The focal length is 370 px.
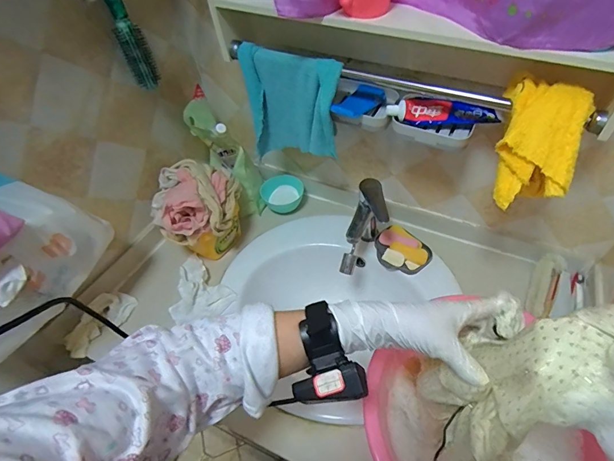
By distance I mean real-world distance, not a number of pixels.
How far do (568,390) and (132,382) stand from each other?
0.333 m

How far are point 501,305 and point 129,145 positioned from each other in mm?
685

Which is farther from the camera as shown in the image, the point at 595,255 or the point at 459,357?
the point at 595,255

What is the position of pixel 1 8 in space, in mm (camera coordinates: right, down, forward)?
(-357, -262, 479)

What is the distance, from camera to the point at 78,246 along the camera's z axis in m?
0.595

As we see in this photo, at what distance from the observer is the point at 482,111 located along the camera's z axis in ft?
1.821

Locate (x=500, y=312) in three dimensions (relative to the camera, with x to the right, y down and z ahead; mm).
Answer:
(206, 86, 369)

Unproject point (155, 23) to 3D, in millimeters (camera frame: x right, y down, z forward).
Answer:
(-269, -374, 702)

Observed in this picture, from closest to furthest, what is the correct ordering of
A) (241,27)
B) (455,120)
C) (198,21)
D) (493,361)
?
(493,361)
(455,120)
(241,27)
(198,21)

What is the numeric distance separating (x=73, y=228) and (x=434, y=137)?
55.7cm

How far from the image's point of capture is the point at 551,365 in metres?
0.260

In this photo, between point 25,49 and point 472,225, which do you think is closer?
point 25,49

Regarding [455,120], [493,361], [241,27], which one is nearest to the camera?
[493,361]

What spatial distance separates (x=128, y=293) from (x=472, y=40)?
2.528ft

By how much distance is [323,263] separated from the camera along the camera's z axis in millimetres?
816

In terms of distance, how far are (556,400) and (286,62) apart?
1.870 ft

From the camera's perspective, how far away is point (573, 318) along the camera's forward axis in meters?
0.265

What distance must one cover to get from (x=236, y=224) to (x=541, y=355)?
0.666 m

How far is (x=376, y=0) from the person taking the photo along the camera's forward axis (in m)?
0.479

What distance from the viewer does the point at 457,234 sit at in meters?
0.805

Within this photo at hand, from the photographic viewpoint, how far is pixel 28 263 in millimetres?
551

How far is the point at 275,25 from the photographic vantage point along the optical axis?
2.286ft

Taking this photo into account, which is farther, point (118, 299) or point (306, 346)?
point (118, 299)
